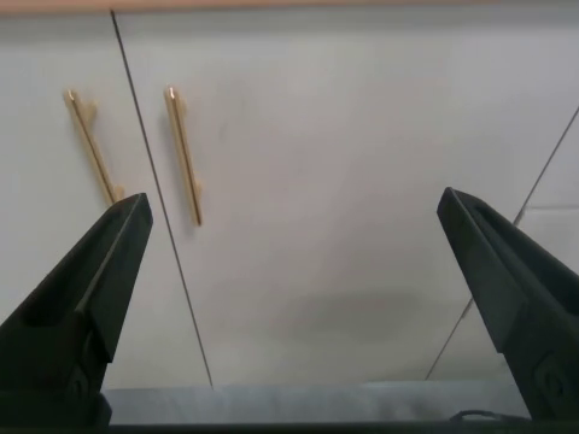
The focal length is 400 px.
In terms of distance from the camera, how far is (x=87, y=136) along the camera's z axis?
0.315m

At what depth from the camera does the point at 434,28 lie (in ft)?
0.908

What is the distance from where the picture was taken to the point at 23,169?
0.340 m

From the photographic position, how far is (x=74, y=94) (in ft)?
0.953

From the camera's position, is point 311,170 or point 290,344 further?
point 290,344

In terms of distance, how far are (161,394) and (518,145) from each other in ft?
2.565

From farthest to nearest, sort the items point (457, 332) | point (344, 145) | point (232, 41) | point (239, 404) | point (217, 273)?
point (239, 404)
point (457, 332)
point (217, 273)
point (344, 145)
point (232, 41)

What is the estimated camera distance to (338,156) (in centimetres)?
35.1

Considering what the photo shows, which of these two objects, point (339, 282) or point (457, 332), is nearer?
point (339, 282)

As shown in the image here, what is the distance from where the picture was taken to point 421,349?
626mm

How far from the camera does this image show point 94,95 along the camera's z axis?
11.60 inches

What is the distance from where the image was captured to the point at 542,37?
0.289m

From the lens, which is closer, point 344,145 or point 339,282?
point 344,145

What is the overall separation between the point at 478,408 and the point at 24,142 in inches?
35.78

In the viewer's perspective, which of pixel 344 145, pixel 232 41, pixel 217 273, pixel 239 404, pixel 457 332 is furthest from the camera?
pixel 239 404

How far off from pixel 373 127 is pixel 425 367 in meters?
0.497

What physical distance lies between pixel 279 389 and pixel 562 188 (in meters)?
0.641

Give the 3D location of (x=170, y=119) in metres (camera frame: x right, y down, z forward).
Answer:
(-0.095, -0.077, 0.307)

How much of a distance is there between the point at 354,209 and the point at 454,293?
21.9 centimetres

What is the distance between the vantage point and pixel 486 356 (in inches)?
25.79

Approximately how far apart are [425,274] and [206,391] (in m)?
0.554

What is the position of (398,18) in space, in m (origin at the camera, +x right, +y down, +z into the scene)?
(0.073, -0.134, 0.271)

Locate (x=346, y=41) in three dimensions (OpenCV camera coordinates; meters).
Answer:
(0.039, -0.122, 0.279)
